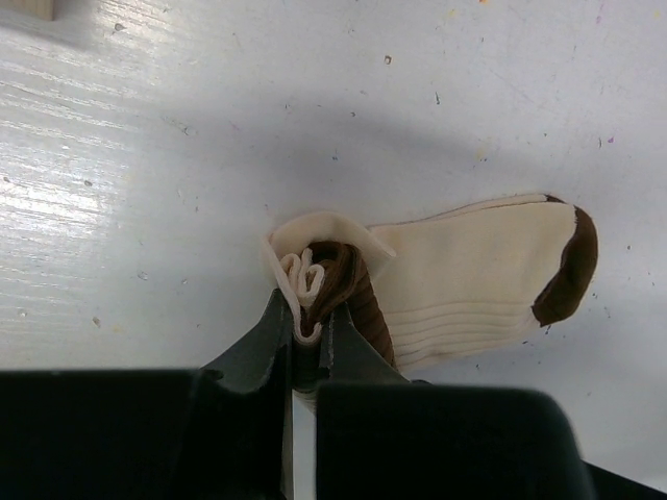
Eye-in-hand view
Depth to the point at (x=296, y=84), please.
14.1 centimeters.
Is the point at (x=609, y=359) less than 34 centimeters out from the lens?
Yep.
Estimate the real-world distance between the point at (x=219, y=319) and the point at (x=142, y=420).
13.6 centimeters.
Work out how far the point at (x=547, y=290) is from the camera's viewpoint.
20.4 centimeters.
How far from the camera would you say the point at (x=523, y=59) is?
16.4 centimeters.
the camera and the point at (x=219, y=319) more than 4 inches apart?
Yep.
